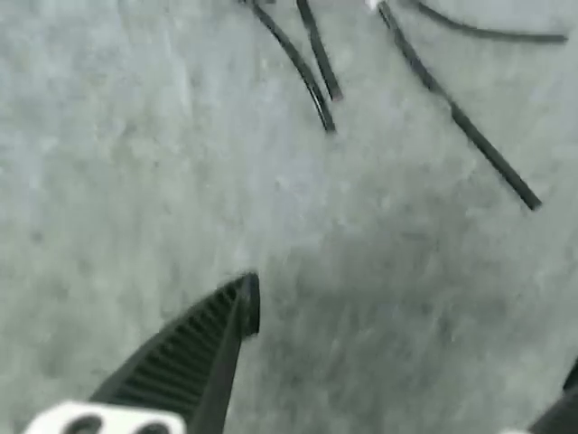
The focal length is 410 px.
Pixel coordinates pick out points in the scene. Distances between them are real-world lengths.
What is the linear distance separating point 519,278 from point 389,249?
0.06 m

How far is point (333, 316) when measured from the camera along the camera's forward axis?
0.551 feet

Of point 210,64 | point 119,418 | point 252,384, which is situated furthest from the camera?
point 210,64

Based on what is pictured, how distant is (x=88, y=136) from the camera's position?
0.18 meters

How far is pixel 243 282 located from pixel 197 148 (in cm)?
8.4

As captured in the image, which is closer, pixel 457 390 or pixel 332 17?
pixel 457 390

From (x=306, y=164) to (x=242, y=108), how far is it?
0.133ft

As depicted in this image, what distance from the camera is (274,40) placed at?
21.0 centimetres

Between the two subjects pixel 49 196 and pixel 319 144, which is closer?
pixel 49 196

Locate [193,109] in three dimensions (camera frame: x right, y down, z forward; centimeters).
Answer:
(-4.8, -5.0, 18.9)

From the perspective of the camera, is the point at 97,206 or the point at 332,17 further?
the point at 332,17

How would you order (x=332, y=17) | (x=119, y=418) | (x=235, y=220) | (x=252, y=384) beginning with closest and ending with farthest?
(x=119, y=418) → (x=252, y=384) → (x=235, y=220) → (x=332, y=17)

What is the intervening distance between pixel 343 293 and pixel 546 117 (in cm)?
15.3

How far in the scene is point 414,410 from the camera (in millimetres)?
160

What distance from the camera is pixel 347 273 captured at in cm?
17.5

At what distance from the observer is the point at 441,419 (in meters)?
0.16

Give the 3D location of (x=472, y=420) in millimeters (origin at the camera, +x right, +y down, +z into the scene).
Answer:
(70, 81, 163)

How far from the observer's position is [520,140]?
21.3 centimetres

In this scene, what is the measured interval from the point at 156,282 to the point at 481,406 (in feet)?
0.46

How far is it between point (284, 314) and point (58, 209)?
0.10m

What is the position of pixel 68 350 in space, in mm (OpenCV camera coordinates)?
(-84, 48, 149)

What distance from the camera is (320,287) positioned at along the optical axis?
17.1cm

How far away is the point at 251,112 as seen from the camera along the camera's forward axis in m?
0.19
